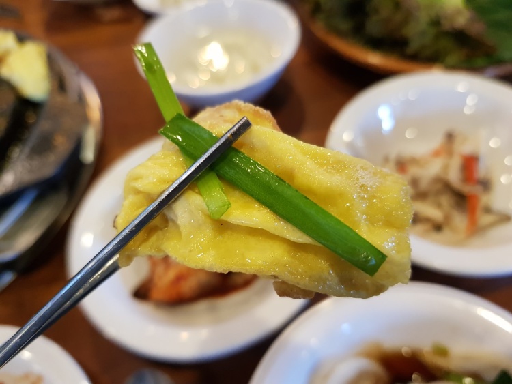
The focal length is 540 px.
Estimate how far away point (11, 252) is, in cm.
28.7
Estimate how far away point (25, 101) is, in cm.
35.0
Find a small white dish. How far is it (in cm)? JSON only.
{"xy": [154, 319], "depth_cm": 25.3}
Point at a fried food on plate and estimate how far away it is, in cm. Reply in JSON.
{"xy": [265, 228], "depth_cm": 16.6}
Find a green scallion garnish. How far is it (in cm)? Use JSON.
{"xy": [277, 196], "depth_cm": 16.7}
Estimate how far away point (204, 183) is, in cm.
17.3
